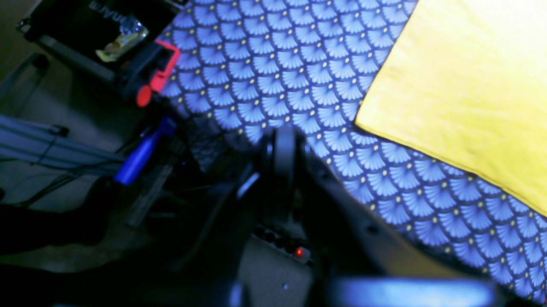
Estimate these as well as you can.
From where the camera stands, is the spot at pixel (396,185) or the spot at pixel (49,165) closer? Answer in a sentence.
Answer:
The spot at pixel (396,185) is in front.
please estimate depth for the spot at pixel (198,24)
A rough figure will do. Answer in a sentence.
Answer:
It's roughly 28 cm from the lens.
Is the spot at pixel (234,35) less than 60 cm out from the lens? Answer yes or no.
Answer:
Yes
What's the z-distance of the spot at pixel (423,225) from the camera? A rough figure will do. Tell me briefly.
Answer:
Close to 23 cm.
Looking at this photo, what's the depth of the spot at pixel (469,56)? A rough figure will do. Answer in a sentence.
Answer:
That's 27 cm.
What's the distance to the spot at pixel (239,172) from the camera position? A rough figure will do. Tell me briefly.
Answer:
Close to 9 cm.
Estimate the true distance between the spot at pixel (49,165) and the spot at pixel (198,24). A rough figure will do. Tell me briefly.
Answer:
About 47 cm, straight-line.
